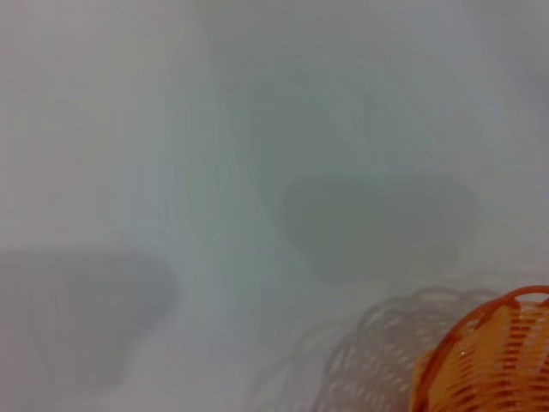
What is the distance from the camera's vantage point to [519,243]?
0.931ft

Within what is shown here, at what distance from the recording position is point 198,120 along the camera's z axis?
0.788 feet

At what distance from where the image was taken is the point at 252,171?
9.44 inches

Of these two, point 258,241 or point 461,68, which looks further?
point 461,68

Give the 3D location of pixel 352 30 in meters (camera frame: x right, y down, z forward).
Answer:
(0.049, -0.103, 0.306)

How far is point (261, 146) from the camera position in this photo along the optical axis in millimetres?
247

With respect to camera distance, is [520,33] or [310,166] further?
[520,33]

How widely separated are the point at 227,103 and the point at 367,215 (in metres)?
0.09

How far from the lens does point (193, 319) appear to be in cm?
20.2

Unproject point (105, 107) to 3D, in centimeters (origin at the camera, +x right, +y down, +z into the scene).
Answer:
(-7.0, -4.3, 22.4)

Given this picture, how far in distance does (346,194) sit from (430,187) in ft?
0.17

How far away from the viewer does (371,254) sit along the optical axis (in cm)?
24.5

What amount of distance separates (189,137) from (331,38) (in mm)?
115

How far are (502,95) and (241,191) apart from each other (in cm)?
19.7

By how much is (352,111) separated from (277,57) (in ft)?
0.16

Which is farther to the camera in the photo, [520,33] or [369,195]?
[520,33]

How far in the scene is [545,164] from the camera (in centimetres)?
32.0

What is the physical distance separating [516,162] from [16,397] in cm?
28.1

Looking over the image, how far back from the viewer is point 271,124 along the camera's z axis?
255 millimetres

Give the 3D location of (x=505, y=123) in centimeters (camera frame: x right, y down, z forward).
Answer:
(14.4, -5.2, 32.2)

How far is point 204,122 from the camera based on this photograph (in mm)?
241
